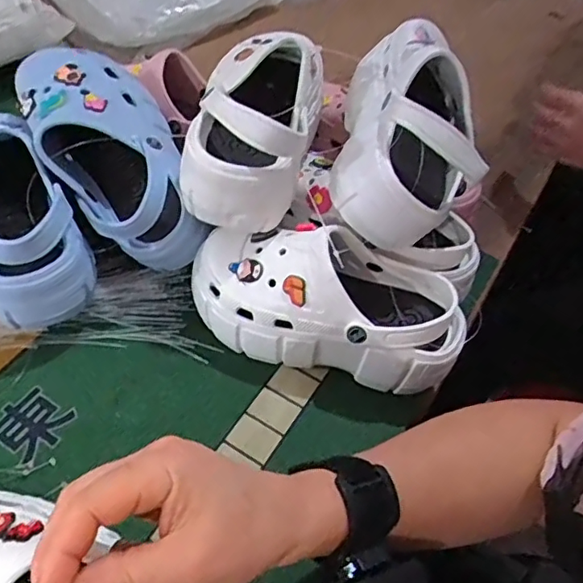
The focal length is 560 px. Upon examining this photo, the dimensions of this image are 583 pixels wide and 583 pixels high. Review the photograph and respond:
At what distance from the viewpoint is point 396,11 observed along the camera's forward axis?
3.461 ft

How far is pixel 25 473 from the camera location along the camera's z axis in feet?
1.442

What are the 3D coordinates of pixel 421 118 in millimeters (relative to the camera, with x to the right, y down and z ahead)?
(95, -126, 411)

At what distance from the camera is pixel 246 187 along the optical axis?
44.0 centimetres

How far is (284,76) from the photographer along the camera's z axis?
0.549 meters

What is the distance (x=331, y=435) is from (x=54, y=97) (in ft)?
1.307

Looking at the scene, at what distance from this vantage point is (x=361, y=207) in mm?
451

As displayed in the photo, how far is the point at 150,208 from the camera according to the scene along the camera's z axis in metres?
0.484

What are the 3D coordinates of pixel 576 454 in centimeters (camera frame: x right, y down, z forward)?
(16.7, 9.6, 33.0)

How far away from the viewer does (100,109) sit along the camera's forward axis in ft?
1.697

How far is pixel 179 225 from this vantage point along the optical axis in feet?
1.640

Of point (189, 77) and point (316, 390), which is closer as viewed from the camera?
point (316, 390)

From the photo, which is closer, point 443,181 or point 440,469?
point 440,469

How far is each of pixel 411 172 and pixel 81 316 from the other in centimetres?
32.4

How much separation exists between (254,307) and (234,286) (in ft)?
0.083

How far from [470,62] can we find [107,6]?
74.2cm

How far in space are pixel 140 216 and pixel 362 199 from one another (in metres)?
0.189

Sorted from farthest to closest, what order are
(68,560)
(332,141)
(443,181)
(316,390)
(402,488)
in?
(332,141) > (316,390) > (443,181) > (402,488) > (68,560)

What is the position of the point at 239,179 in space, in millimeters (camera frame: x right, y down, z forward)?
(-40, -87, 436)

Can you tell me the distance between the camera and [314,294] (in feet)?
1.502

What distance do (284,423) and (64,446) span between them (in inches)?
7.11

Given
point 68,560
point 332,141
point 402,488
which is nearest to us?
point 68,560

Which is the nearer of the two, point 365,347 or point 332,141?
point 365,347
